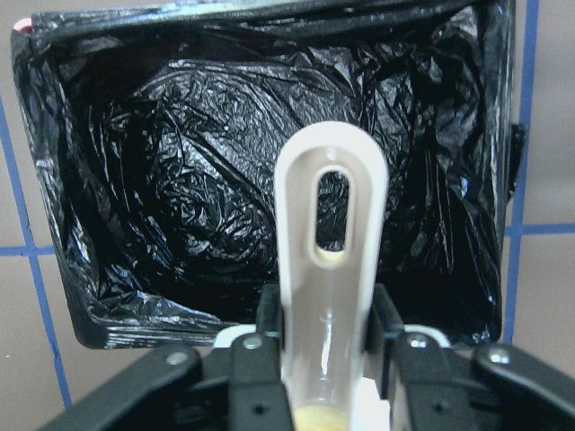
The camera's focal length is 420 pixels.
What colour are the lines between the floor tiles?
Blue
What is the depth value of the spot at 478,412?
0.10 m
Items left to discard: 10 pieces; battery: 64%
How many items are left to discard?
There are 10 pieces left to discard.
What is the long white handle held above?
The black-lined bin
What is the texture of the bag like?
The bag is shiny and crinkled all over.
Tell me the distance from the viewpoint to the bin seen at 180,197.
0.37 m
